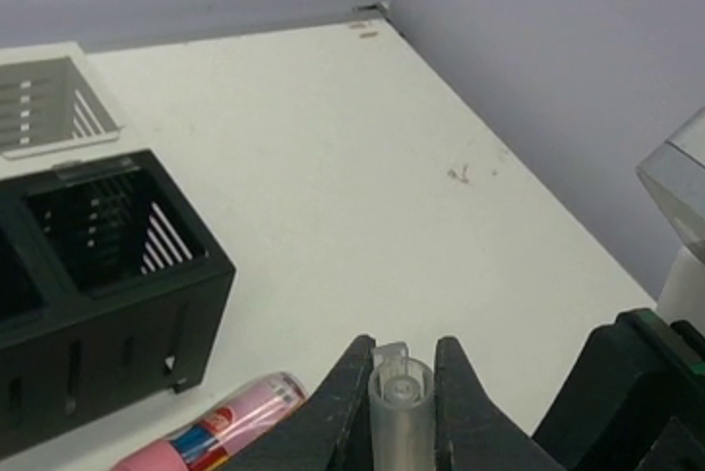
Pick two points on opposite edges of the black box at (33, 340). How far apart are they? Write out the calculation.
True size ≈ 15.1 cm
Edges: (0, 181), (53, 435)
Size in the image = √((53 − 0)² + (435 − 181)²) = 259 px
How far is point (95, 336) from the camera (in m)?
0.402
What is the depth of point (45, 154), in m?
0.445
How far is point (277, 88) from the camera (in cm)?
77.9
